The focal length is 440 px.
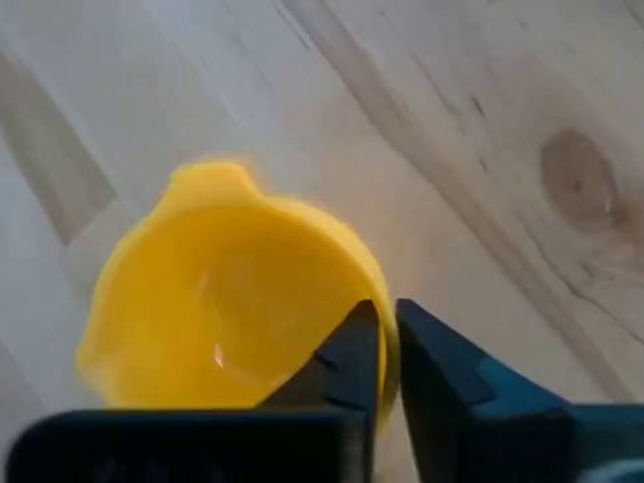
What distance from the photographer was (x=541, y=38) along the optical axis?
0.369 feet

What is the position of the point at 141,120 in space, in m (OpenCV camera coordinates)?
(-0.062, -0.042, 0.154)

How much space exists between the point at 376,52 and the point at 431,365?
0.308 ft

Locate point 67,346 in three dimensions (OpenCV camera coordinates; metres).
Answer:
(-0.099, 0.041, 0.174)

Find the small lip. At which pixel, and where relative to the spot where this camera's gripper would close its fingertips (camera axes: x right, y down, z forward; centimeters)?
[213,176], offset (-4.1, -3.3, -1.1)

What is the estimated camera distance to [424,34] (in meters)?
0.122

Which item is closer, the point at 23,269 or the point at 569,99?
the point at 569,99

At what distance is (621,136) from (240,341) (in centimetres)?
12.1

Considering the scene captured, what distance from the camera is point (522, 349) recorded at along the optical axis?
0.398ft

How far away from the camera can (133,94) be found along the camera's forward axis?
0.154 meters

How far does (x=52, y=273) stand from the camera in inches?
6.80

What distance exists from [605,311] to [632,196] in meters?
0.032

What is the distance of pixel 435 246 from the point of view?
0.415ft

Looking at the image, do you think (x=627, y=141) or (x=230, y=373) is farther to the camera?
(x=230, y=373)

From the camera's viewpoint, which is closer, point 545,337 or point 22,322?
point 545,337

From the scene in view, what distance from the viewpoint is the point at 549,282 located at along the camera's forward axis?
0.118 meters

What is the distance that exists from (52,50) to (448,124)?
144 mm

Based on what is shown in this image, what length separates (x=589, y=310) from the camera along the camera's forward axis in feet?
0.377
